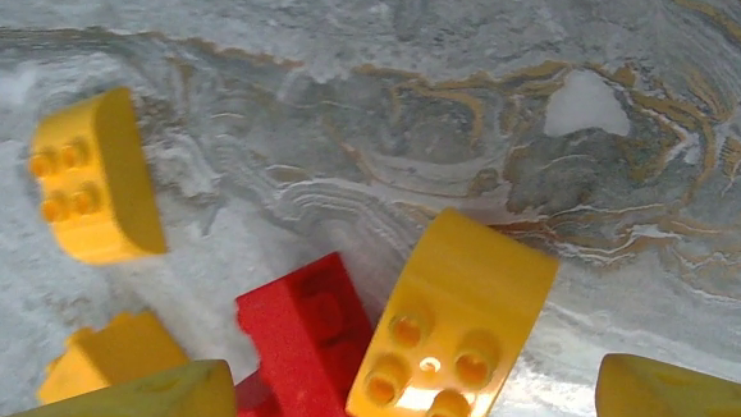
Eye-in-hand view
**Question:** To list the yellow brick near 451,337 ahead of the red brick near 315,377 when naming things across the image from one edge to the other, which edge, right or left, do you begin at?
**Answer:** Right.

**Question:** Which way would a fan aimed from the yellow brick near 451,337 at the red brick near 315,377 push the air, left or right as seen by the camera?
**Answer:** Left.

